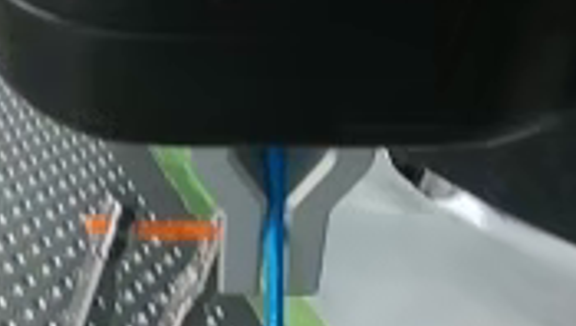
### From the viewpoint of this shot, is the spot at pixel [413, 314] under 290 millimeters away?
No.

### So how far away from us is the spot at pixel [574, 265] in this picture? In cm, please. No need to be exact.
About 83 centimeters.

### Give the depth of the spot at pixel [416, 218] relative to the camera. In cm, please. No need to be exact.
About 83 centimeters.

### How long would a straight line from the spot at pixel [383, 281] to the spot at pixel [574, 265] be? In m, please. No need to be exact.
About 0.24 meters.

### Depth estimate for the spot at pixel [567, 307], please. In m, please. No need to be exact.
About 0.73 meters.

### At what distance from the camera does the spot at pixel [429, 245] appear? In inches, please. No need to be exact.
About 30 inches.

